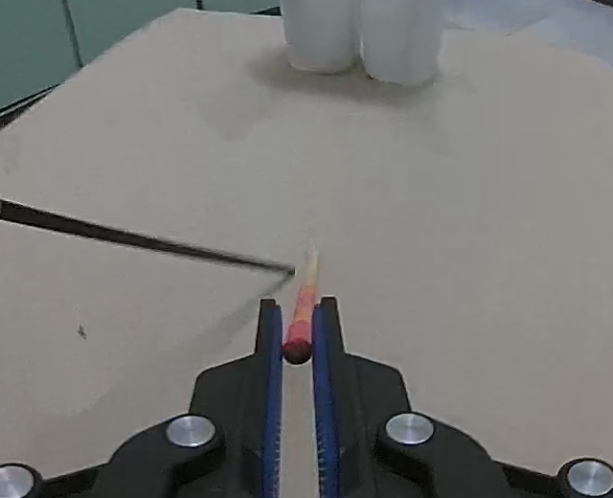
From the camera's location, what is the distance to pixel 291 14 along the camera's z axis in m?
0.50

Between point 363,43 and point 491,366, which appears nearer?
point 491,366

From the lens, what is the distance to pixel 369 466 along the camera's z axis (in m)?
0.08

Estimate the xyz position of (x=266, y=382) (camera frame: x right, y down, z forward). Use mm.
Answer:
(-7, 23, 98)

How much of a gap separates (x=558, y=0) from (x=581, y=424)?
2206mm

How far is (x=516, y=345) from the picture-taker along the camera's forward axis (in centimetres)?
30.1

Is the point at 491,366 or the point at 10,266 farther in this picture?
the point at 10,266

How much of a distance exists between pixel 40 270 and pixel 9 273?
0.080 feet

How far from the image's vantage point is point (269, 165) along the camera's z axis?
1.422ft

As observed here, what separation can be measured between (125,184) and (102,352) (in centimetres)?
15.7

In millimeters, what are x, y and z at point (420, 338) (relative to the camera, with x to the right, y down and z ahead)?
(61, 49, 311)

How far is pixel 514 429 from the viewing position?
0.27 m

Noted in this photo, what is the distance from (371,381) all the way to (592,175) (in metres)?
0.37

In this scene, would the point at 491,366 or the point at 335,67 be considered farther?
the point at 335,67

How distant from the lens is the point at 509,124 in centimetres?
45.7

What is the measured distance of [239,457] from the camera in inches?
3.26

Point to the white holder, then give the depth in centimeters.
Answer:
(371, 10), 46.7 centimeters

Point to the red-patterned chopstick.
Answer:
[301,318]

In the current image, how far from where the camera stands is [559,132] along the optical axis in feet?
1.46
